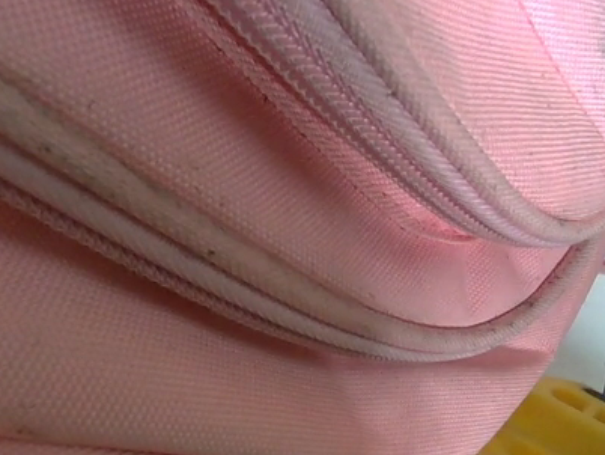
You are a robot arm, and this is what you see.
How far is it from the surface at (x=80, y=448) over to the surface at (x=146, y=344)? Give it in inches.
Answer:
I'd say 0.6 in.
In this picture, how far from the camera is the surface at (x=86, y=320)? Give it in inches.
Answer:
2.6 in or so.
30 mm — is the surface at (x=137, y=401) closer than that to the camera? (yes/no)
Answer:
no
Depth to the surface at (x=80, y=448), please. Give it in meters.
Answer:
The camera is 0.067 m from the surface at (x=80, y=448).
